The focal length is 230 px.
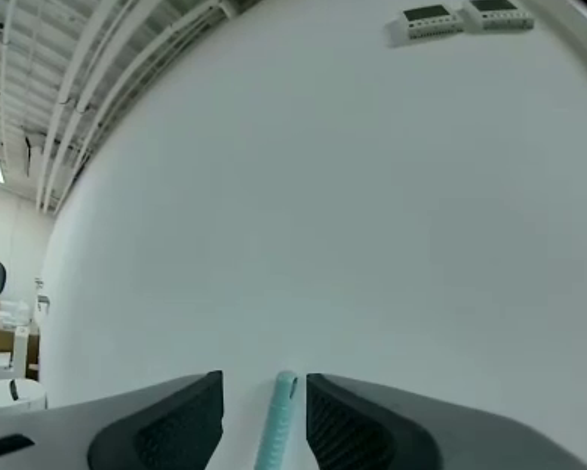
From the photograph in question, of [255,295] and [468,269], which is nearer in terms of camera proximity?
[468,269]

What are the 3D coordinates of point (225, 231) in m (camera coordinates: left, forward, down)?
(0.096, 0.314, -0.005)

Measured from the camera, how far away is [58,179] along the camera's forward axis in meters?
2.31

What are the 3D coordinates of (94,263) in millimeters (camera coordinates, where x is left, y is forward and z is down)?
(709, 630, 88)

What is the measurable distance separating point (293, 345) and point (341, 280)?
80 mm

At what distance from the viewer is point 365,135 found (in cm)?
25.8

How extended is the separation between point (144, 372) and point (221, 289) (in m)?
0.23

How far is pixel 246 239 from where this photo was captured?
11.38 inches

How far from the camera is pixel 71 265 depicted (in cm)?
88.6

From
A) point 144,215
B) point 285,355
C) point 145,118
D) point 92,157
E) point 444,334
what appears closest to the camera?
point 444,334

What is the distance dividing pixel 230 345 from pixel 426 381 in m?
0.20

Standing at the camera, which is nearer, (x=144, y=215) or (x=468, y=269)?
(x=468, y=269)

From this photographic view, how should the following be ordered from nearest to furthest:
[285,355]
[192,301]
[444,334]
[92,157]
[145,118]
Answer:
[444,334]
[285,355]
[192,301]
[145,118]
[92,157]

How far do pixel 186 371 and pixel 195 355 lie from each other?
3.0 cm

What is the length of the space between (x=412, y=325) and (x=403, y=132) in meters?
0.20

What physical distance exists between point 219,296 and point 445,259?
0.25m

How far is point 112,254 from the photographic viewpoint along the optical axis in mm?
542

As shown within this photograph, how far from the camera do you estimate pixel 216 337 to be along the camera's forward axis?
256mm

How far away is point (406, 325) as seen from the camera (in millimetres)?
173

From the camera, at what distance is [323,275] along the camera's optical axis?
0.732 ft

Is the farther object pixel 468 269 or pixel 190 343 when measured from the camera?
pixel 190 343

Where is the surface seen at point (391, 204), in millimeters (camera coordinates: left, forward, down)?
(-95, 217, -30)

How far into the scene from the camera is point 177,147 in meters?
0.52
